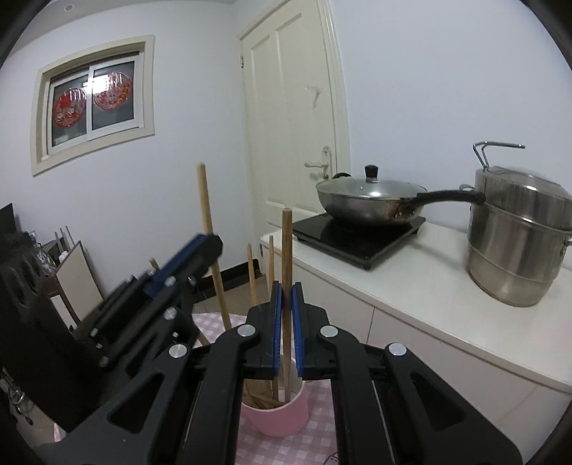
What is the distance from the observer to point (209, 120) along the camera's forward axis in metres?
1.40

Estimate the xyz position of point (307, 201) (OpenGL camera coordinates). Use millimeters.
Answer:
(125, 172, -1195)

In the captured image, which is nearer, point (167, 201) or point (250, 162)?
point (167, 201)

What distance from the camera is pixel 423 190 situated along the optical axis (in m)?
0.53

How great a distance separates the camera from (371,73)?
0.64 metres

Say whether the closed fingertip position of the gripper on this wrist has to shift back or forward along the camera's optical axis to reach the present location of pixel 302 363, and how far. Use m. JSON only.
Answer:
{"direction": "back", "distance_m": 0.062}

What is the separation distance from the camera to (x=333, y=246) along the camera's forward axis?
0.49m

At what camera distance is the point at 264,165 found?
144.7cm

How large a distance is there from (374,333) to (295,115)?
3.527ft

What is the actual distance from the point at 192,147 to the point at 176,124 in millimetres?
212

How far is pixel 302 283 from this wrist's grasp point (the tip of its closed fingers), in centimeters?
41.4

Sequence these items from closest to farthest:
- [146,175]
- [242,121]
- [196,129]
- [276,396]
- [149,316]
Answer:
[149,316] < [276,396] < [146,175] < [196,129] < [242,121]

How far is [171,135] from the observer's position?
4.198ft

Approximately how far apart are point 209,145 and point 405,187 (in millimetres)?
1361

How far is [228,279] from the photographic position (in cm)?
181.6

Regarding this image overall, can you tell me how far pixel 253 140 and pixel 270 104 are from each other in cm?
32.8

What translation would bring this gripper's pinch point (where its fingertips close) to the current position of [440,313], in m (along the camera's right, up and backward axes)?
(0.259, -0.098, -0.157)

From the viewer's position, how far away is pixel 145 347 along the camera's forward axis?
2.87 inches

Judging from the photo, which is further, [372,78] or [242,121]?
[242,121]

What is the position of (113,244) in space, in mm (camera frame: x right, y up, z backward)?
(-1203, -81, -1219)

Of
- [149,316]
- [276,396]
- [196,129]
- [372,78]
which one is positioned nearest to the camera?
[149,316]

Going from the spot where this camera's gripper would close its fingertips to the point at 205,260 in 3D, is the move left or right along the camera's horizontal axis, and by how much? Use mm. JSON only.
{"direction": "left", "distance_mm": 51}

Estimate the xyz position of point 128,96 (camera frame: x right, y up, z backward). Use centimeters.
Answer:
(-112.6, 98.1, -106.1)

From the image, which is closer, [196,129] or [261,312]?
[261,312]

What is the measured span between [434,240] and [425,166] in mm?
264

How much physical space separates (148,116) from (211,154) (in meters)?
0.56

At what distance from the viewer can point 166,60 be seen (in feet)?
3.48
